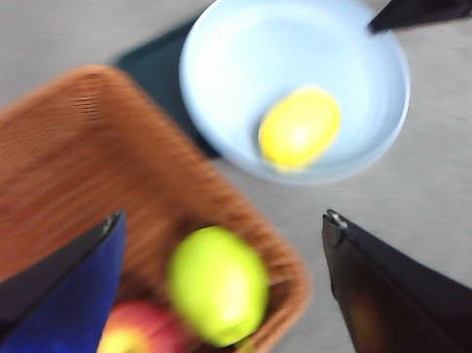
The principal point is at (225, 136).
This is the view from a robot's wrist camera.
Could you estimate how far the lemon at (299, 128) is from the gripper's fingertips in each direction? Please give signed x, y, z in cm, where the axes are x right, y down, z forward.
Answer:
(6.8, -3.4, 27.3)
